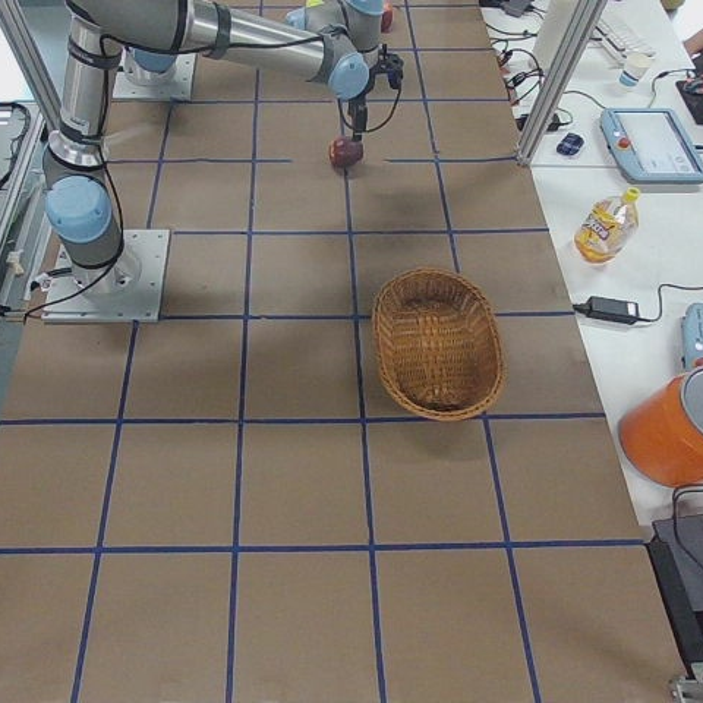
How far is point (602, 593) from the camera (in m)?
0.903
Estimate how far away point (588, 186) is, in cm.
147.2
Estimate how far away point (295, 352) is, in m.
1.138
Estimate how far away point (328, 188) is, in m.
1.371
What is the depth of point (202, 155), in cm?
142.2
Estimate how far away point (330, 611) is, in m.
0.894
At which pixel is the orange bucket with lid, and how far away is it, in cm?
(699, 425), 91.7 cm
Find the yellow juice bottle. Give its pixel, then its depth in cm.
(604, 232), 127.3 cm
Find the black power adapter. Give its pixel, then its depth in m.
(626, 312), 1.253 m
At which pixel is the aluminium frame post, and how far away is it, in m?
(582, 28), 1.101 m
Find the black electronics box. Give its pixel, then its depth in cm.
(694, 571), 91.9 cm
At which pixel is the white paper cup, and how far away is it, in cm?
(634, 65), 162.7 cm
